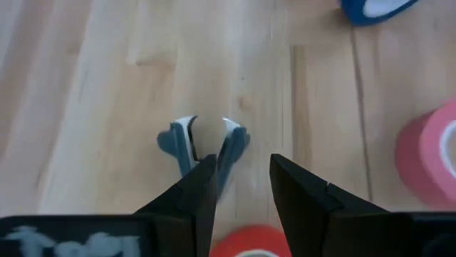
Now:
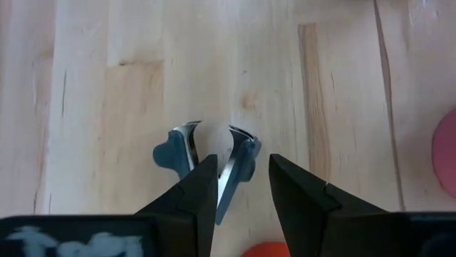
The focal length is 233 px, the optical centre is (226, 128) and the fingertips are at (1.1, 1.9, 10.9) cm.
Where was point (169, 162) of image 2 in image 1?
[170, 148]
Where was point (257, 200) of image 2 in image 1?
[245, 183]
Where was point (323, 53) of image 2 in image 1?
[309, 70]
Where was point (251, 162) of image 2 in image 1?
[242, 147]
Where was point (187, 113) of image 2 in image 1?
[189, 107]
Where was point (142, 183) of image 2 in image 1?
[143, 165]
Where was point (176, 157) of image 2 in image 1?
[176, 144]
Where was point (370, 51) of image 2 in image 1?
[347, 73]
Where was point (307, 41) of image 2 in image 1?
[297, 60]
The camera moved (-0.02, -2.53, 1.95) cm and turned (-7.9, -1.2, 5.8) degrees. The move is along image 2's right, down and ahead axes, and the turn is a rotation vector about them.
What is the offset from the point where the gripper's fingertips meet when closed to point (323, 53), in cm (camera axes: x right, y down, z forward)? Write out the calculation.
Match in image 1: (309, 70)
Lens distortion: small
With the camera's turn undone = (309, 70) rotated by (7.9, 1.2, -5.8) degrees = (310, 25)
Shift in y = 25 - 53 = -28 px
Pixels from centre = 25 - 128 = -103 px
Depth = (focal length × move down - pixels from centre × move ahead) / shift = (233 × (-2.53) - (-103) × 1.95) / (-28) = (-589.49 - (-200.85)) / (-28) = -388.64 / (-28) = 13.9 cm
Right of the camera = (x - centre x) × depth / focal length = (323 - 226) × 13.9 / 233 = 5.8 cm
Down from the camera = (y - centre y) × depth / focal length = (53 - 128) × 13.9 / 233 = -4.5 cm
Offset = (right, down, depth) - fingertips = (5.8, -4.5, 13.9) - (1.1, 1.9, 10.9) = (4.7, -6.4, 3.0) cm
Is that point where the fingertips would close? no
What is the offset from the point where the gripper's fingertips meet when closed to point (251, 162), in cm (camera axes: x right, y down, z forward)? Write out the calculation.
Match in image 1: (242, 147)
Lens distortion: small
With the camera's turn undone = (242, 147) rotated by (7.9, 1.2, -5.8) degrees = (247, 113)
Shift in y = 113 - 162 = -49 px
Pixels from centre = 113 - 128 = -15 px
Depth = (focal length × move down - pixels from centre × move ahead) / shift = (233 × (-2.53) - (-15) × 1.95) / (-49) = (-589.49 - (-29.25)) / (-49) = -560.24 / (-49) = 11.4 cm
Right of the camera = (x - centre x) × depth / focal length = (251 - 226) × 11.4 / 233 = 1.2 cm
Down from the camera = (y - centre y) × depth / focal length = (162 - 128) × 11.4 / 233 = 1.7 cm
Offset = (right, down, depth) - fingertips = (1.2, 1.7, 11.4) - (1.1, 1.9, 10.9) = (0.1, -0.2, 0.5) cm
Is that point where the fingertips would close? maybe
